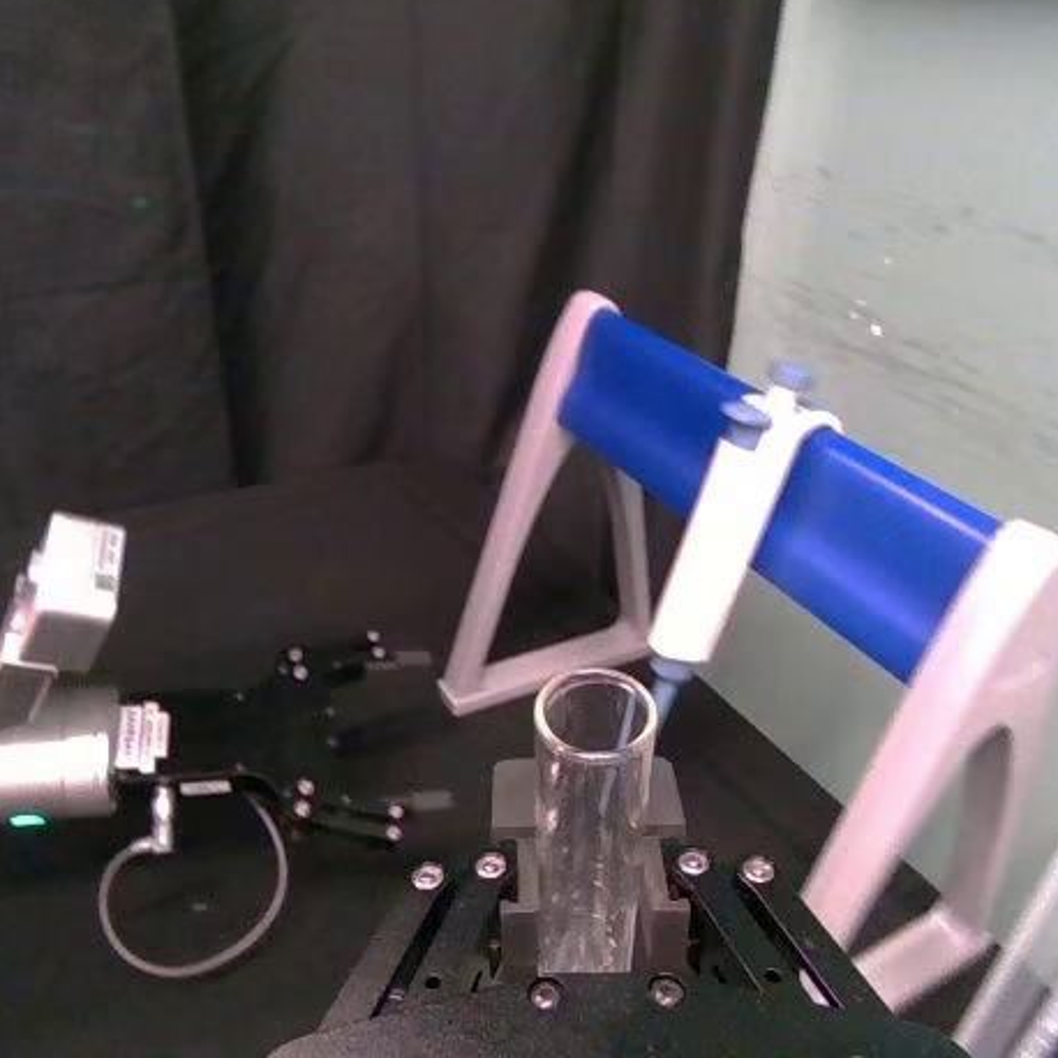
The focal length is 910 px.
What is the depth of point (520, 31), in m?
0.737
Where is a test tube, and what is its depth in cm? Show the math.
Position in the image: (594, 763)
Edge pixels: (537, 821), (645, 821)
Size in the image = 645 - 537 = 108 px
Real size: about 1.7 cm
Depth = focal length * real size / size in the image = 910 * 1.7 / 108 = 14.3 cm
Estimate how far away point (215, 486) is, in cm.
82.9
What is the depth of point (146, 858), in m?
0.486
